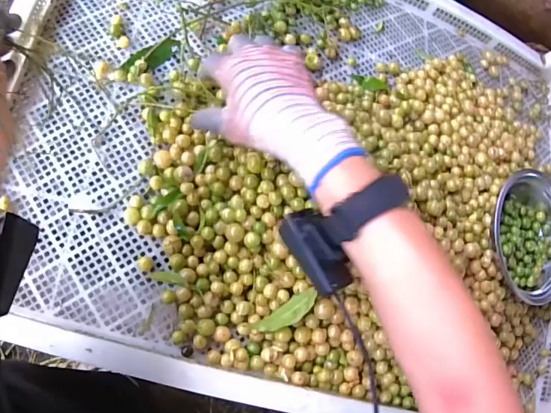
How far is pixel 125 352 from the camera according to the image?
0.38 m

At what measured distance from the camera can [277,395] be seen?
412 mm

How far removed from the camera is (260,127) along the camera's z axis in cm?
35.5

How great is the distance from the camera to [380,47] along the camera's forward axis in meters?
0.61

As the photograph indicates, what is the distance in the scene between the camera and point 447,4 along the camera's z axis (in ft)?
2.14

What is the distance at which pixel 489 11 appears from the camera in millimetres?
1036
